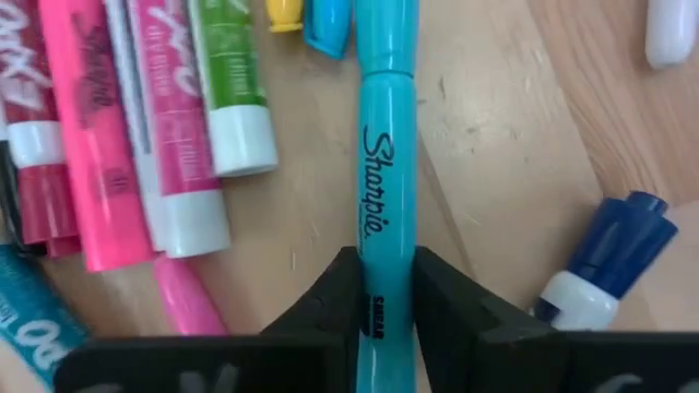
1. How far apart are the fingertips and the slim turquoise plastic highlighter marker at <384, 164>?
3.4 cm
